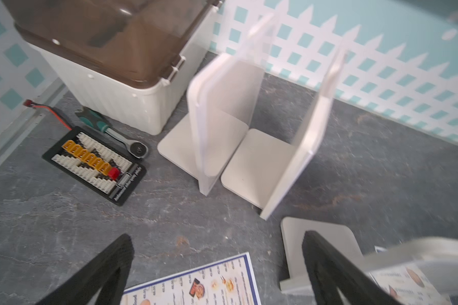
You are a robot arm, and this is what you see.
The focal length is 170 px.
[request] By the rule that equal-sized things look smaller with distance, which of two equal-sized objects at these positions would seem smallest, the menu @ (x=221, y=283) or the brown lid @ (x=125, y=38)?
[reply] the menu
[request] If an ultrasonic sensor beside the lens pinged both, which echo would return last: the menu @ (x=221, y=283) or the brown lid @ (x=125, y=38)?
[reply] the menu
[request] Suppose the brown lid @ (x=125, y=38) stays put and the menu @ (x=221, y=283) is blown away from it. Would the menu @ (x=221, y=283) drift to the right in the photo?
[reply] yes
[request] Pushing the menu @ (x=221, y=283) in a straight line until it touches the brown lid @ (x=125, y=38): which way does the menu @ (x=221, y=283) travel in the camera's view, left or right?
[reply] left
